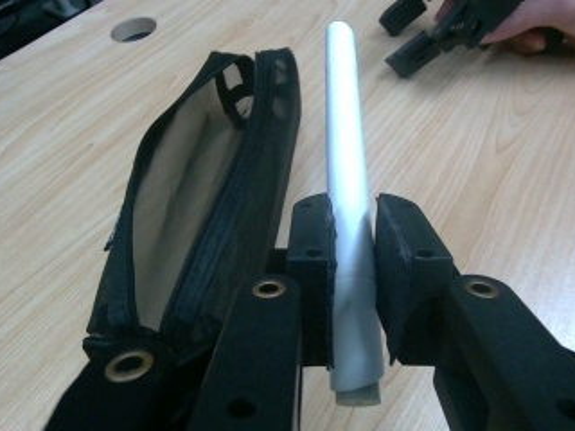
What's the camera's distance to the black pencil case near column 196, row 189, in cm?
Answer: Its depth is about 28.1 centimeters.
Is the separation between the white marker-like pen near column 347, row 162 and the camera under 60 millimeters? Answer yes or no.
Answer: no
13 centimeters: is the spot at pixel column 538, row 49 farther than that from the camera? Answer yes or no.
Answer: yes
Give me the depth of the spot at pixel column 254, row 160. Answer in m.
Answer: Looks like 0.199 meters.
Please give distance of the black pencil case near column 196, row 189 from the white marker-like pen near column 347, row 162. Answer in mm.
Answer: Estimated: 174 millimeters.
